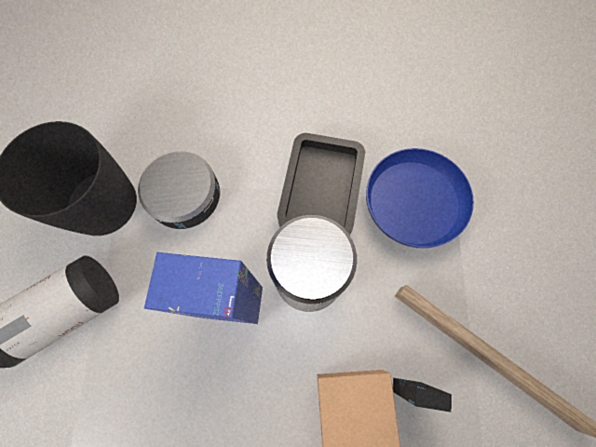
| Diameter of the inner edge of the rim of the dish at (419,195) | 11 cm |
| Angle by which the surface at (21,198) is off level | 87 deg |
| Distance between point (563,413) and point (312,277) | 27 cm |
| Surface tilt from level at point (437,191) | 0 deg |
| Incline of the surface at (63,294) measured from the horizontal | 12 deg |
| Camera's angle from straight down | 17 deg |
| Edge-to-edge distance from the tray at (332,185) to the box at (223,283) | 7 cm |
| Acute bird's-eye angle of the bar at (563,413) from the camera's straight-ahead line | 51 deg |
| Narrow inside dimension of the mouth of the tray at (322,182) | 7 cm |
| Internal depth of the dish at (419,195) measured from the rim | 2 cm |
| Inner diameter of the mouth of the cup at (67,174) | 9 cm |
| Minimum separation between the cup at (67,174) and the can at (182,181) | 1 cm |
